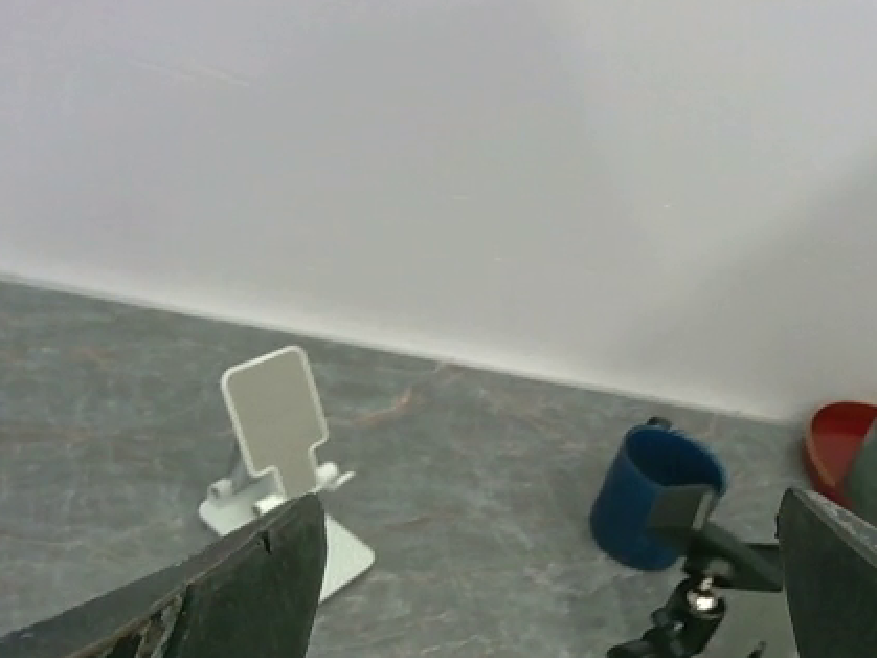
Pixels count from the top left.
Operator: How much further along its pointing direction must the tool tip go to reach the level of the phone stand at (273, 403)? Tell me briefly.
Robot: Around 24.7 centimeters forward.
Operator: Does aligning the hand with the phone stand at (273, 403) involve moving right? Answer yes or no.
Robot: no
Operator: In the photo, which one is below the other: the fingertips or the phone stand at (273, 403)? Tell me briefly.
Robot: The fingertips appear below the phone stand at (273, 403) in the photo.
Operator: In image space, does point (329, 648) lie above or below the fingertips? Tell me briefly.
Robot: Point (329, 648) appears below the fingertips in the photo.
